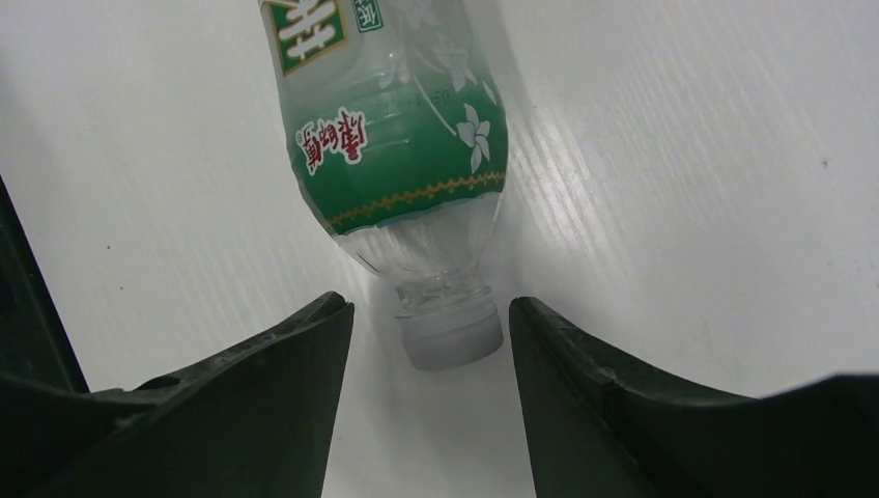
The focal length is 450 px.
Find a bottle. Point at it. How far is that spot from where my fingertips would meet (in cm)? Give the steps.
Where the fingertips would meet: pixel (428, 301), depth ≈ 14.9 cm
Bottle: pixel (395, 118), depth ≈ 10.5 cm
Forward = object depth - fingertip depth = 10.5 - 14.9 = -4.4 cm
Right of the fingertips ≈ -0.7 cm
Down from the fingertips ≈ -4.8 cm
Total distance = √(forward² + right² + down²) = √((-4.4)² + (-0.7)² + (-4.8)²) = 6.5 cm
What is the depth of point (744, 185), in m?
0.152
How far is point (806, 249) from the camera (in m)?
0.150
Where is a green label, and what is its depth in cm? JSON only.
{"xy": [306, 20], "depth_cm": 11.1}
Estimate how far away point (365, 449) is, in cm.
17.8
